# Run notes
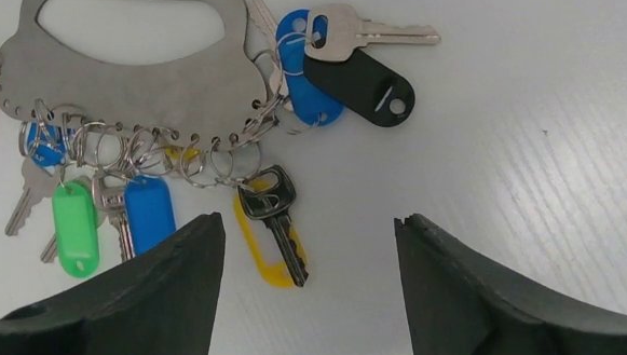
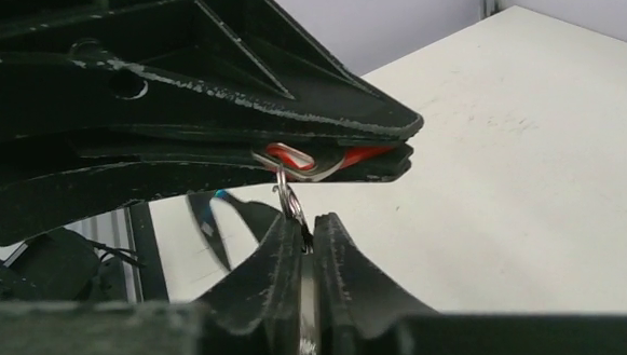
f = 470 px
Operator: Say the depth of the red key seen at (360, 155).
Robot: 5.7 inches
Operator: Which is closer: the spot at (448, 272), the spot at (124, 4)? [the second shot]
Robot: The spot at (124, 4)
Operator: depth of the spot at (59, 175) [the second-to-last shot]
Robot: 9.3 inches
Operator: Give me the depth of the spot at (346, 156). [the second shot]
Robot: 5.6 inches
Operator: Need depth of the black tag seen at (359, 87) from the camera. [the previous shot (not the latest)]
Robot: 7.3 inches
